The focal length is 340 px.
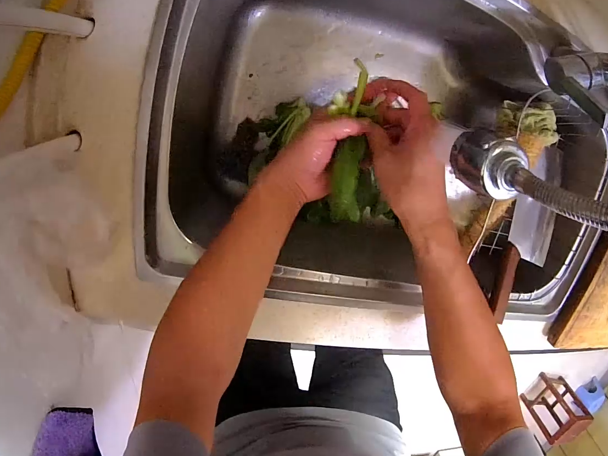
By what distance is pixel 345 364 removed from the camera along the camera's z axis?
63.5 cm

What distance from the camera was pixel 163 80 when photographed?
1.010 feet

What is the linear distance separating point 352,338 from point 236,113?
38.7 centimetres

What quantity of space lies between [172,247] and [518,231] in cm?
48.4

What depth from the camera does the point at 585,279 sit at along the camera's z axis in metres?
0.428

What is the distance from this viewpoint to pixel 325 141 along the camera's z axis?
0.336 m

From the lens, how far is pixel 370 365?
0.623 metres

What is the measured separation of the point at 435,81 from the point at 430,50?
0.058m

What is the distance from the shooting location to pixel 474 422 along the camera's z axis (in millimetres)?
288

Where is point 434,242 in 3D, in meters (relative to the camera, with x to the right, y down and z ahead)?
(0.120, 0.012, 0.296)

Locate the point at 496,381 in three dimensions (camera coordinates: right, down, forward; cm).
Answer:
(20.0, 15.9, 28.5)

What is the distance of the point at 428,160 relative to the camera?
0.294 m

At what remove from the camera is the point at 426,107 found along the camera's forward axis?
0.309 meters

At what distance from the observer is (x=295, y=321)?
436mm

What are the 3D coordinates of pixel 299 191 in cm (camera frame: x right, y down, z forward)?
(-0.6, -3.9, 35.9)
